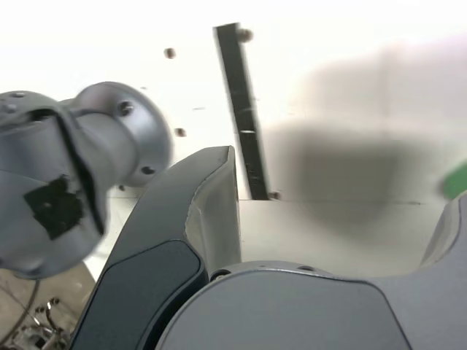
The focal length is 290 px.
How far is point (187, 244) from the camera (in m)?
0.072
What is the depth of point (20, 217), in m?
0.166
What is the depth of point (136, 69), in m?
0.238
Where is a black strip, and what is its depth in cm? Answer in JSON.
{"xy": [228, 36], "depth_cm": 20.4}
